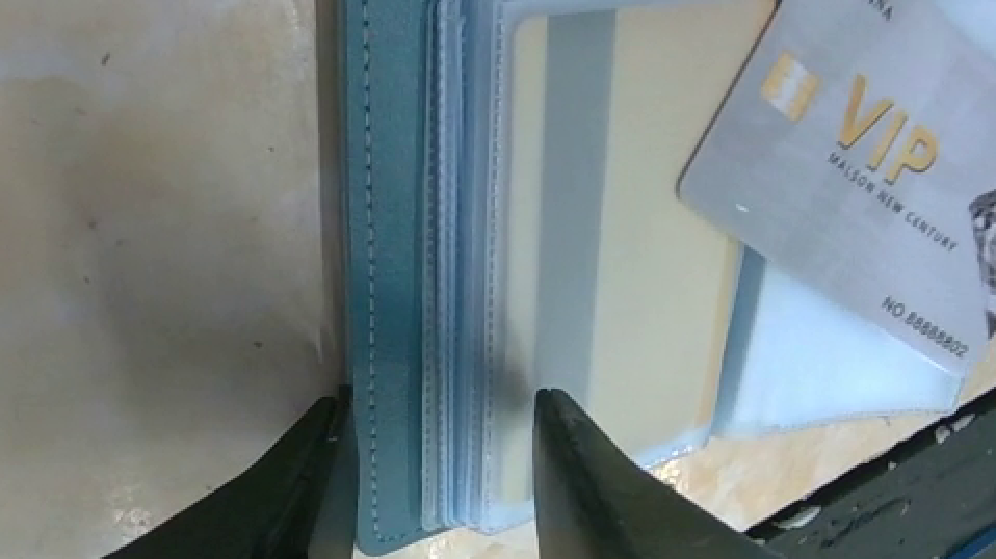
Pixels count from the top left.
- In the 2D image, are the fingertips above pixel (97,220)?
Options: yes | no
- no
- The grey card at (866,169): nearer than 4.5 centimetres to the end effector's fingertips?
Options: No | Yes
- No
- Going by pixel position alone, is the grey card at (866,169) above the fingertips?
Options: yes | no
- yes
